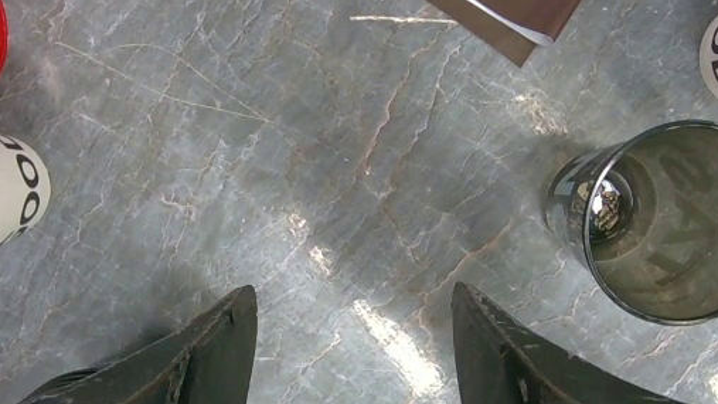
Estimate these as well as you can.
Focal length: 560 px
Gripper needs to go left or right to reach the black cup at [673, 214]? right
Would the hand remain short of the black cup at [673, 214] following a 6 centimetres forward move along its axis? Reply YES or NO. YES
